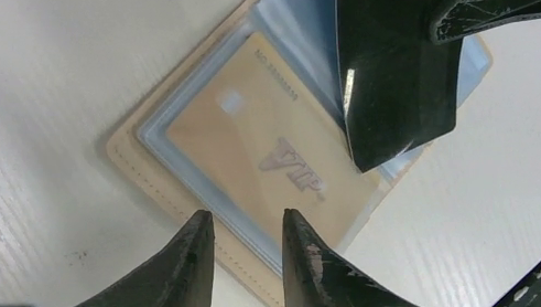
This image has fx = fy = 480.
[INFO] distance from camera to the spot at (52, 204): 6.2 in.
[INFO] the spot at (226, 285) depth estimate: 7.3 in.
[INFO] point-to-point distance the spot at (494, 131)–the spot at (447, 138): 1.2 in.
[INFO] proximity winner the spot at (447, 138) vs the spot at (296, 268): The spot at (296, 268).
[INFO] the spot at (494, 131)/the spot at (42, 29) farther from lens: The spot at (494, 131).
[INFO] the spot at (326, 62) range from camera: 7.5 in.
